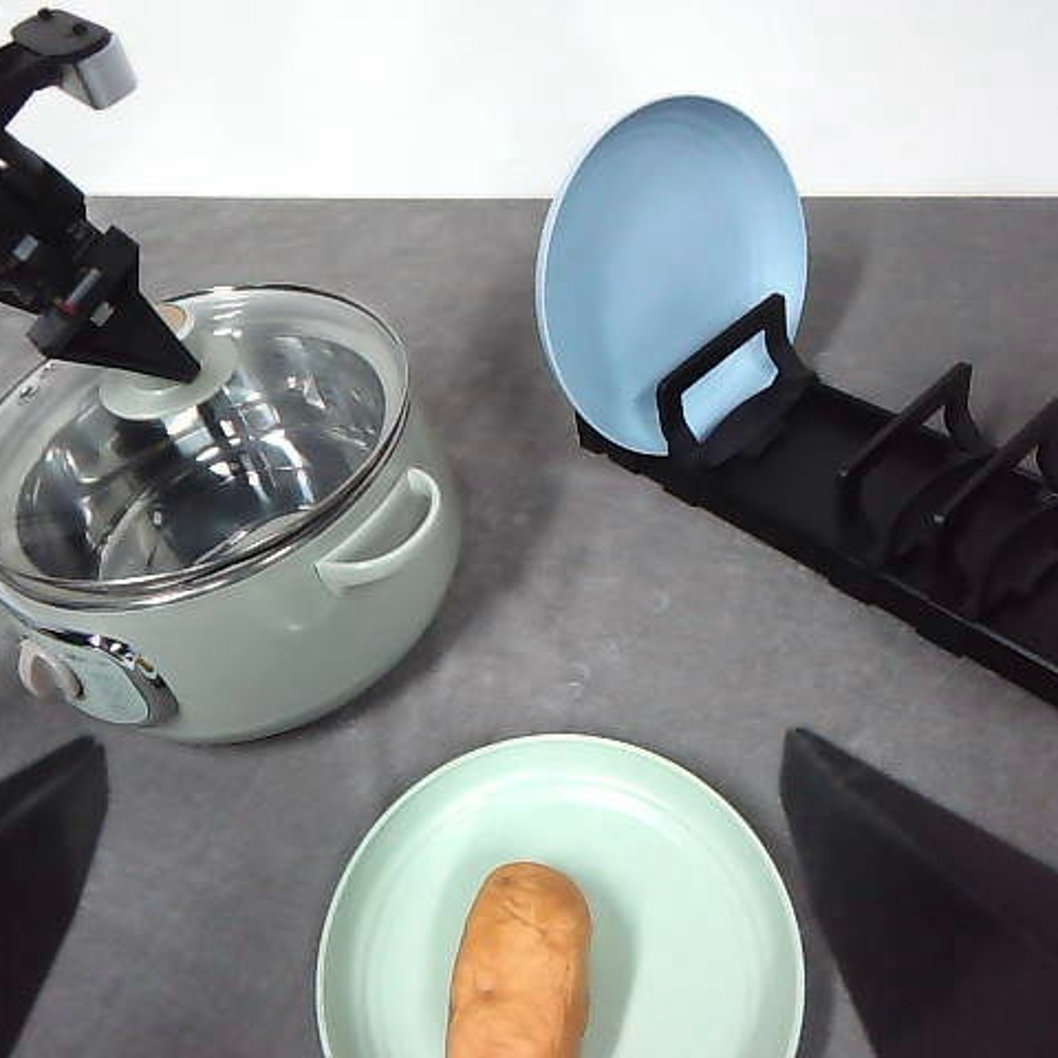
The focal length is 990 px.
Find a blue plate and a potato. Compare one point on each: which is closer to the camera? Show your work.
Blue plate: at (675, 243), depth ≈ 59.4 cm
Potato: at (521, 959), depth ≈ 38.4 cm
Depths: 38.4 < 59.4
Closer: potato
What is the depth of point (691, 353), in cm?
60.4
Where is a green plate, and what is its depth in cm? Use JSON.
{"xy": [688, 882], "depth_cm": 43.6}
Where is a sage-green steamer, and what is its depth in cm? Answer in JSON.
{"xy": [294, 620], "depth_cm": 46.6}
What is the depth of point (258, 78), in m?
0.918
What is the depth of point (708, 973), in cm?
41.1
